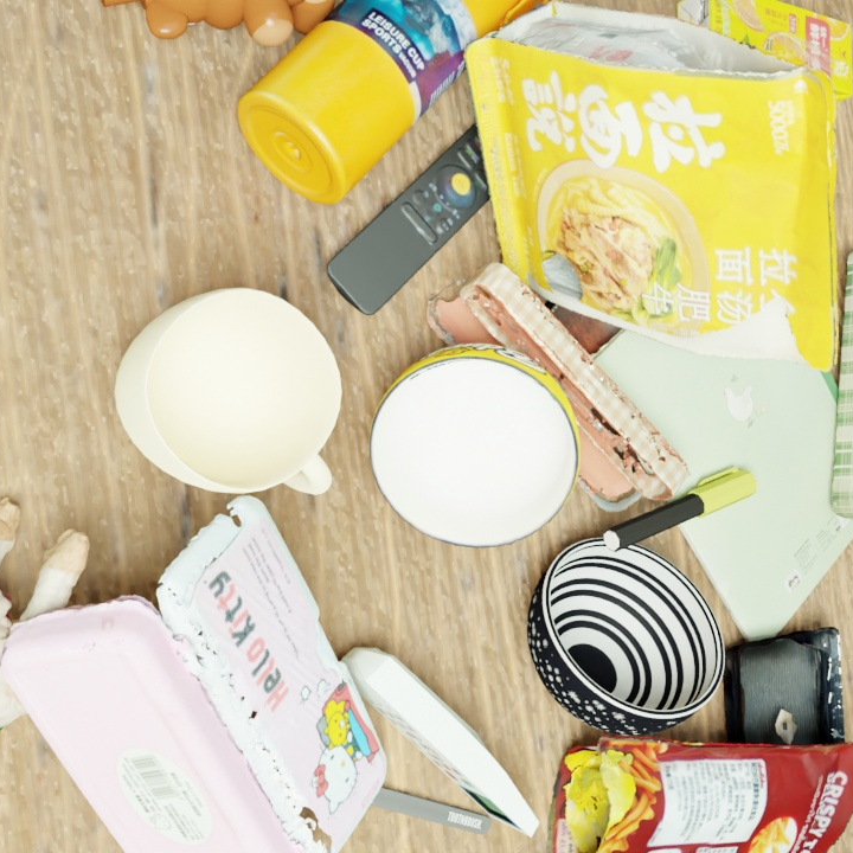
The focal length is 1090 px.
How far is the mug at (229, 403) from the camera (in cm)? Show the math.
Endpoints: (114, 390), (342, 390)
True span ~ 11.6 cm
Span in the image = 342 - 114 = 228 px
Distance from the camera = focal length * true span / span in the image = 1090 * 11.6 / 228 = 55.5 cm
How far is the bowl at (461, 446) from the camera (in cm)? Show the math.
Endpoints: (369, 448), (579, 448)
True span ~ 12.1 cm
Span in the image = 579 - 369 = 210 px
Distance from the camera = focal length * true span / span in the image = 1090 * 12.1 / 210 = 62.8 cm
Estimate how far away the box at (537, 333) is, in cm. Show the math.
Endpoints: (461, 286), (665, 499)
True span ~ 18.0 cm
Span in the image = sqrt((665 - 461)**2 + (499 - 286)**2) = 295 px
Distance from the camera = focal length * true span / span in the image = 1090 * 18.0 / 295 = 66.5 cm
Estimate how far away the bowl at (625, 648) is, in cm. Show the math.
Endpoints: (526, 635), (722, 637)
True span ~ 11.8 cm
Span in the image = sqrt((722 - 526)**2 + (637 - 635)**2) = 196 px
Distance from the camera = focal length * true span / span in the image = 1090 * 11.8 / 196 = 65.6 cm
